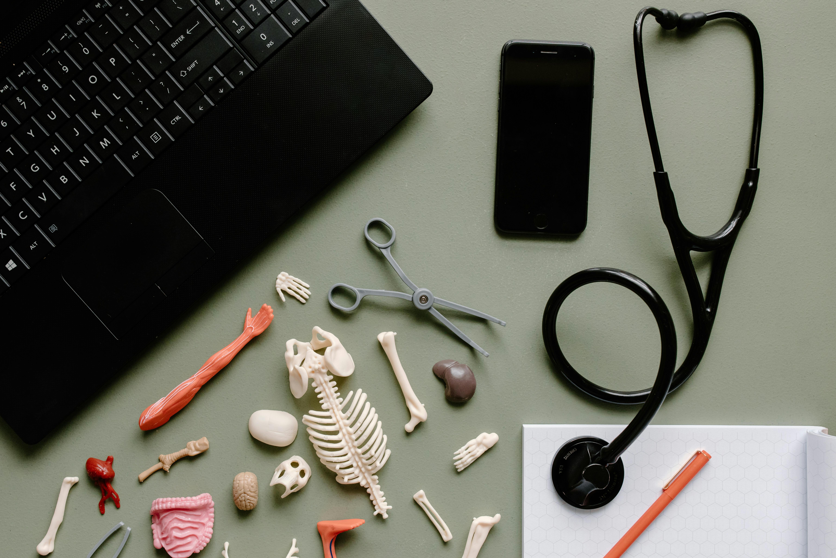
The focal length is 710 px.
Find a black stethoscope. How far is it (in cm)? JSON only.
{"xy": [593, 454], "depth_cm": 50.1}
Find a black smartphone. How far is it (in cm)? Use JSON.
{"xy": [543, 136], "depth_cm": 51.8}
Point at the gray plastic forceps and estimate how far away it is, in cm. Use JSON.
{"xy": [416, 296], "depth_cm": 51.6}
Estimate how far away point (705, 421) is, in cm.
53.4
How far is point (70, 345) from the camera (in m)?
0.49
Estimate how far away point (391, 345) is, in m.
0.52
